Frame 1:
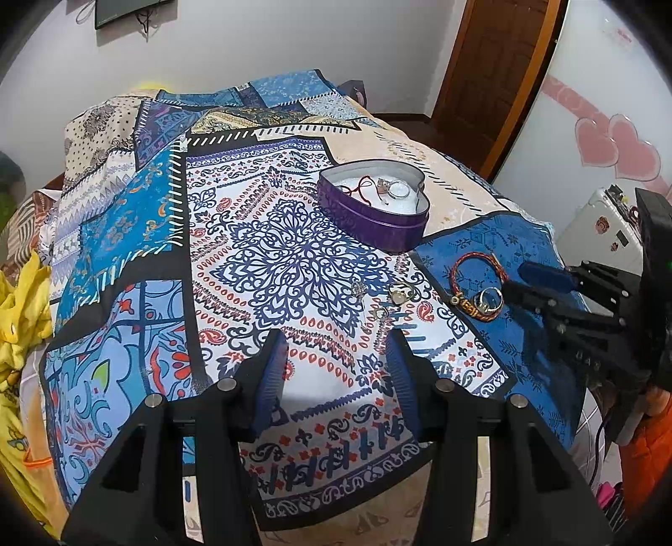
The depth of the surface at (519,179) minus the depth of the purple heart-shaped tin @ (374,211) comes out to 29.5 inches.
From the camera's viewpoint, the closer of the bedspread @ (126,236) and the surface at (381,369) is the surface at (381,369).
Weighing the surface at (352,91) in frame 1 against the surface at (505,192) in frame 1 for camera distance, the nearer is the surface at (505,192) in frame 1.
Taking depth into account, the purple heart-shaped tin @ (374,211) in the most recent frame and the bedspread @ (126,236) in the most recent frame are 8.2 inches apart.
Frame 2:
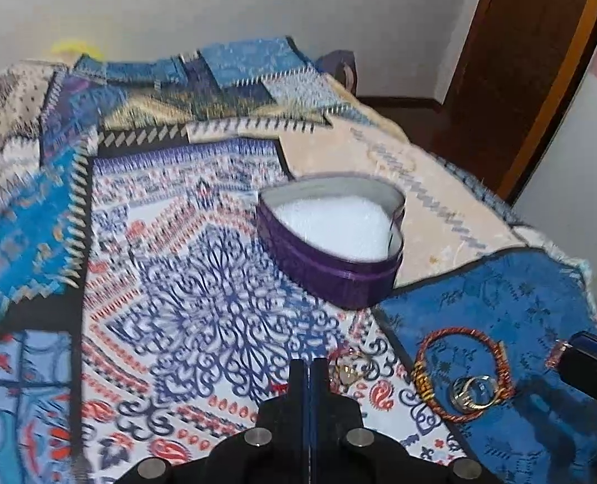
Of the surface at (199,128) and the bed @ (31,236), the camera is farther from the surface at (199,128).
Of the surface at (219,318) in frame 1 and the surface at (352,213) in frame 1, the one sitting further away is the surface at (352,213) in frame 1.
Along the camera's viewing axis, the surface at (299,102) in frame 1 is 22.2 inches out.
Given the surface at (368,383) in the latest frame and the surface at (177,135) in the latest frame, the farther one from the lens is the surface at (177,135) in the latest frame.
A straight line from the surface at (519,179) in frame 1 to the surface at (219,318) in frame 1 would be 51.0 inches long.
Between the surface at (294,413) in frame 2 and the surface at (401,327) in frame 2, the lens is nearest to the surface at (294,413) in frame 2.
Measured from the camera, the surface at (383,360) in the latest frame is 6.7 inches away.
